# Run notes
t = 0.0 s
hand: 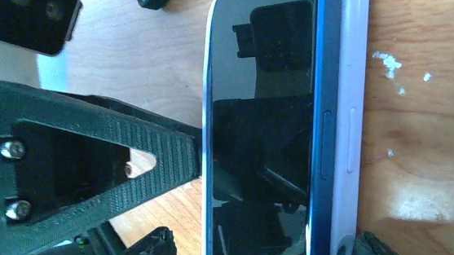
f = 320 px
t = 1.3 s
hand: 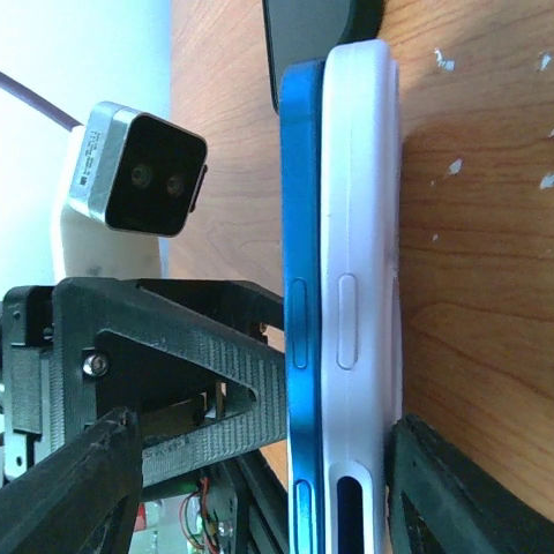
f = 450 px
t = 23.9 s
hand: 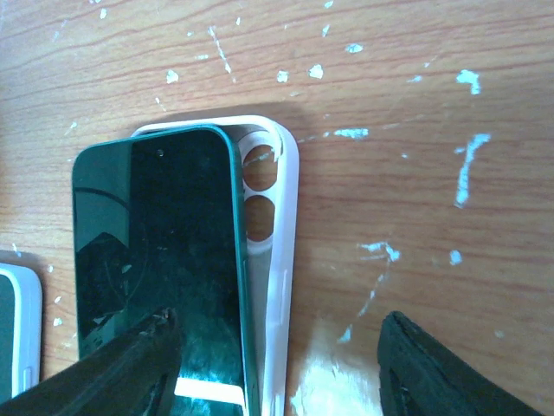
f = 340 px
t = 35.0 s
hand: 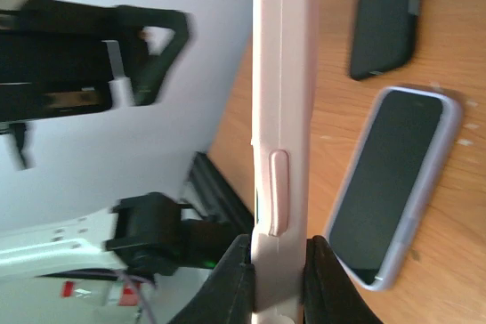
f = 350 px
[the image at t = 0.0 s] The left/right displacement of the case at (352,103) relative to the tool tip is 0.024 m to the right.
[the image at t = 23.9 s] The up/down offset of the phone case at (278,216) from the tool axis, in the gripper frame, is 0.020 m up.
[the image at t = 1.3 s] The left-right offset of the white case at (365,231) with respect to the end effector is 0.018 m to the right.
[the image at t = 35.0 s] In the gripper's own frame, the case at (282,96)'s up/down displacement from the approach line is 0.047 m up.
